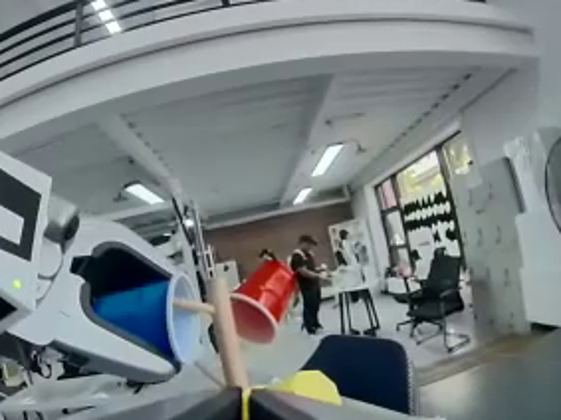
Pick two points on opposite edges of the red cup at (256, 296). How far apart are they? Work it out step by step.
True span ~ 5.5 cm
Opposite edges: (239, 288), (286, 312)
Span in the image = sqrt((286 - 239)**2 + (312 - 288)**2) = 53 px
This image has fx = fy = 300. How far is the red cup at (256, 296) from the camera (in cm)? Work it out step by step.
Depth = focal length * true span / span in the image = 300 * 5.5 / 53 = 31.1 cm
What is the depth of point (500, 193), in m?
2.41
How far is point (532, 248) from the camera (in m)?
2.09
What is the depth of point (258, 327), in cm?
29.1
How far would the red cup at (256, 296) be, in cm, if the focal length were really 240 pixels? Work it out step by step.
Depth = focal length * true span / span in the image = 240 * 5.5 / 53 = 24.9 cm
